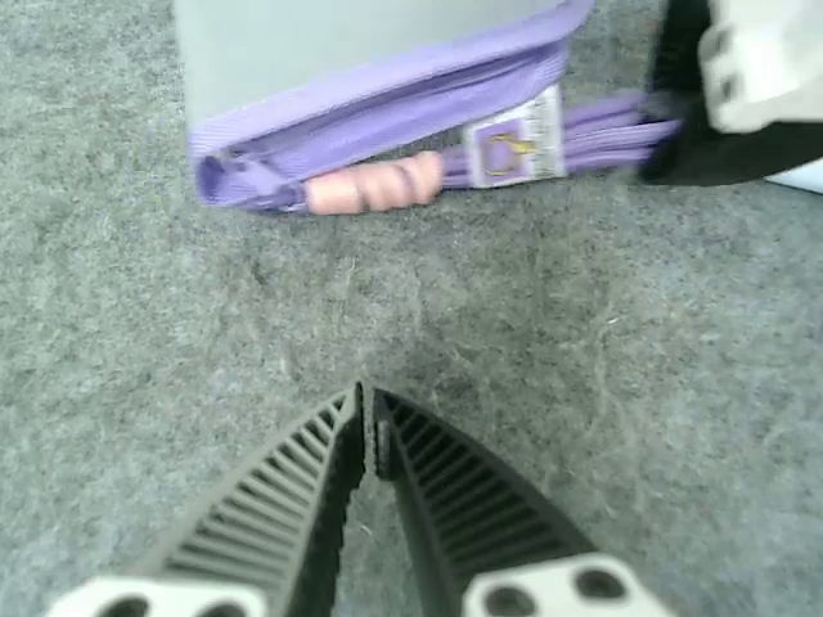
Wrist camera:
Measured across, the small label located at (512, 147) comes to 2.9 cm.
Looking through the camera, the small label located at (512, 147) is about 17.9 cm away.
